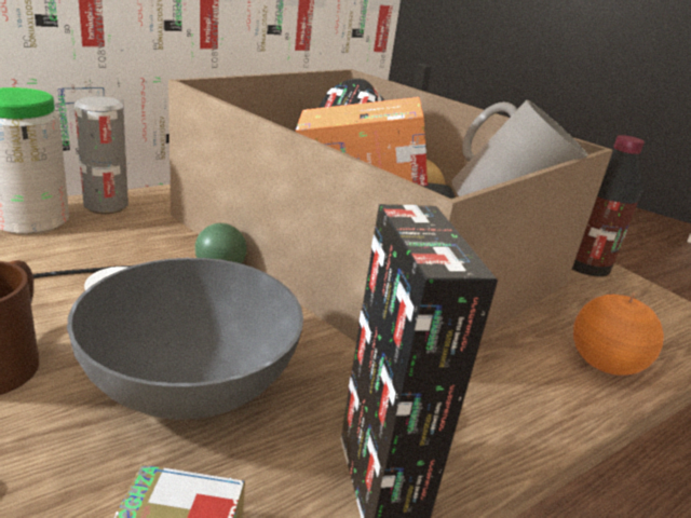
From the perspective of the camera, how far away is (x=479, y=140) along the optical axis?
0.745 meters

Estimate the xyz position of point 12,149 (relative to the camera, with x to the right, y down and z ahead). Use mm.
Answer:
(-344, -113, 609)

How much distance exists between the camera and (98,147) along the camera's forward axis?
687 mm

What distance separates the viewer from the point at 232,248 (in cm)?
61.1

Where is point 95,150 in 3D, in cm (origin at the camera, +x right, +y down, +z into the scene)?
(-29.2, -12.7, 68.8)

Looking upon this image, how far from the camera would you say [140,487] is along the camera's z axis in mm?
352

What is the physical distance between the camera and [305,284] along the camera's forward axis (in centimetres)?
59.1

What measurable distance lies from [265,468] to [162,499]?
0.275 feet

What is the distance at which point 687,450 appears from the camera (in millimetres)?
1833

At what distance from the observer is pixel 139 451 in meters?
0.413

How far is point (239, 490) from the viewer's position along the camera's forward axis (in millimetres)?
359

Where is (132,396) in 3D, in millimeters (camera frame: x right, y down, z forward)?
(-140, 90, 387)

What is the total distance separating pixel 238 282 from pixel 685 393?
0.431 meters

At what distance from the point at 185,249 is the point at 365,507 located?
0.396 m

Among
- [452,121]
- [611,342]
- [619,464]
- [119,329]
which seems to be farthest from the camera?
[619,464]

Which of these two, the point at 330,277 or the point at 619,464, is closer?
the point at 330,277

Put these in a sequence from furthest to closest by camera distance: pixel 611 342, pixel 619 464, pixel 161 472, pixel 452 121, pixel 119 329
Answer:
1. pixel 619 464
2. pixel 452 121
3. pixel 611 342
4. pixel 119 329
5. pixel 161 472

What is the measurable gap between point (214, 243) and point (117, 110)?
0.709 feet

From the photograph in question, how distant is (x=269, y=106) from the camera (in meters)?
0.784

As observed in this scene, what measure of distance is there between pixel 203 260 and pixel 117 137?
10.37 inches

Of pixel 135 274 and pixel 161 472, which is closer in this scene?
pixel 161 472

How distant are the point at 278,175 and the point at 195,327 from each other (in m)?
0.166
